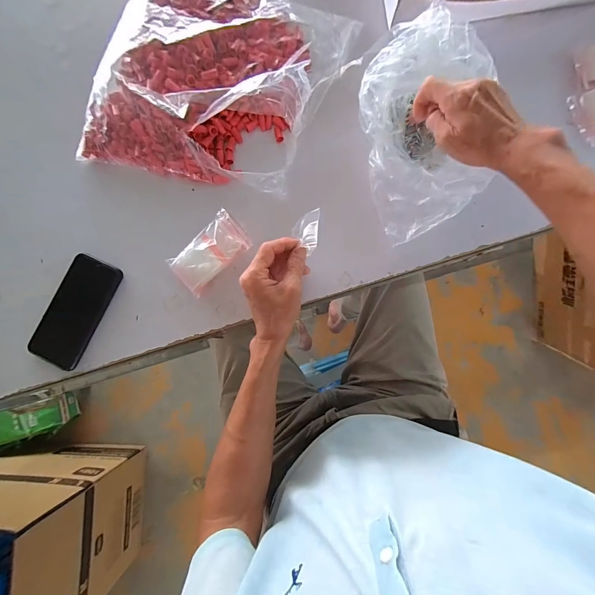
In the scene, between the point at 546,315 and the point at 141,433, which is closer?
the point at 546,315

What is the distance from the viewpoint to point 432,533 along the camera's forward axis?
239mm

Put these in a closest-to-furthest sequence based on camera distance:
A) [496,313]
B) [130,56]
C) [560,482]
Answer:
1. [560,482]
2. [130,56]
3. [496,313]

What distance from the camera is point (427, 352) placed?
0.505m

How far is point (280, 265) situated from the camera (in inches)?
15.42

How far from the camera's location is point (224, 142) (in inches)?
17.68

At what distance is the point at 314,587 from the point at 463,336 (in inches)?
43.33

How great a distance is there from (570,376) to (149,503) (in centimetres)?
165.5

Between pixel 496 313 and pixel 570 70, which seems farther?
pixel 496 313

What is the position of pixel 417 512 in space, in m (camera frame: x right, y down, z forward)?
(0.109, 0.195, 0.268)

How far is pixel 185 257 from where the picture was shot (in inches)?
16.42

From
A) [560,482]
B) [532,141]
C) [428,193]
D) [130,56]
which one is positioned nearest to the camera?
[560,482]

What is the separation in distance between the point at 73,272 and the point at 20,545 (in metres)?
0.693

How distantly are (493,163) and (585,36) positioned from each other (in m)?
0.407

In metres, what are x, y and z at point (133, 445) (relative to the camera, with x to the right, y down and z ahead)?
(-0.638, 0.578, 1.149)

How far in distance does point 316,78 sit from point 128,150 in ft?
1.008

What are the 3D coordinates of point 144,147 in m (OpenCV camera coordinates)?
(-0.228, -0.224, 0.441)

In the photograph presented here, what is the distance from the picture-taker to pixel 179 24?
412 millimetres

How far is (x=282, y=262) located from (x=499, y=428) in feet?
3.721

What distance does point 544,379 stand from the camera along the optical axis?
3.534ft

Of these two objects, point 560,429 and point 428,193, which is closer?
point 428,193

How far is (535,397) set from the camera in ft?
3.558

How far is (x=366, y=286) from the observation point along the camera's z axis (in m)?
0.416
